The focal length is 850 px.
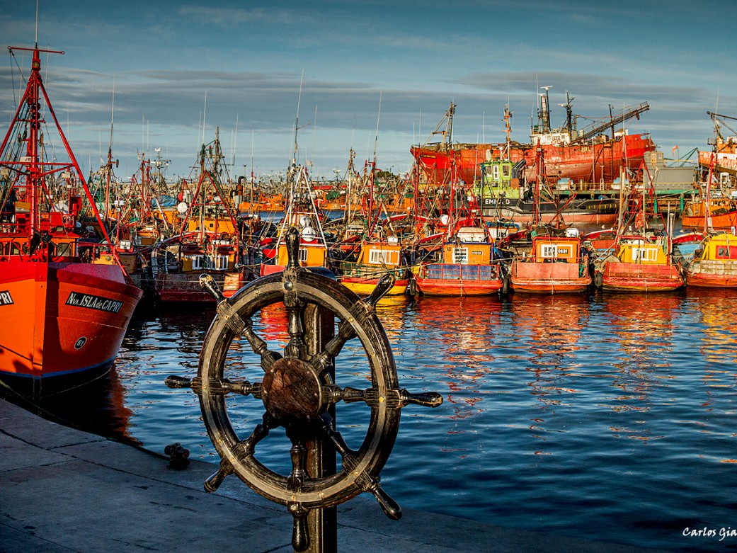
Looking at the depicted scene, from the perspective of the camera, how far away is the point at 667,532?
11981 millimetres

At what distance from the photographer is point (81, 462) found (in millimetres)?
10117

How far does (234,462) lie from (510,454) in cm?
1117

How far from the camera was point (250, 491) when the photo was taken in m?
9.15

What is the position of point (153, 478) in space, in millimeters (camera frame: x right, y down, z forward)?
(-2462, 2308, 9595)

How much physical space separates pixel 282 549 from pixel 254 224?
217 ft

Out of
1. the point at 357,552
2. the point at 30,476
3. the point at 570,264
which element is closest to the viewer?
the point at 357,552

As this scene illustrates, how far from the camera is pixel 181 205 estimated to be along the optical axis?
46060mm

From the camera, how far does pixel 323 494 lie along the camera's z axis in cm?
540

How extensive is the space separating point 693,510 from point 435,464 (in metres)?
4.45

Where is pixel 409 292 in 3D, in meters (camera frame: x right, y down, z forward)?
(2.05, 0.82, 42.44)

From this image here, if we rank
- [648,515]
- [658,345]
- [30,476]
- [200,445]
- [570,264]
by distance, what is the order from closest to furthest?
1. [30,476]
2. [648,515]
3. [200,445]
4. [658,345]
5. [570,264]

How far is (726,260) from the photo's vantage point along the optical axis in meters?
45.1

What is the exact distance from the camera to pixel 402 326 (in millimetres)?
34314

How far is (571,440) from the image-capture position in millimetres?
17192

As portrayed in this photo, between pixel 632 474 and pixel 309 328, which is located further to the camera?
pixel 632 474

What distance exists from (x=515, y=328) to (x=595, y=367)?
832 cm

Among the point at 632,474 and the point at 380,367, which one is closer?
the point at 380,367

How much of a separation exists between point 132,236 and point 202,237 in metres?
17.0

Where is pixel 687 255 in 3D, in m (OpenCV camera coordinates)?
(20.08, -1.34, 53.91)

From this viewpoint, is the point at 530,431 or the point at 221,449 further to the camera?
the point at 530,431

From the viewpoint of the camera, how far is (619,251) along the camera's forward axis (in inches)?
1810

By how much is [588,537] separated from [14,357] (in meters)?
13.3
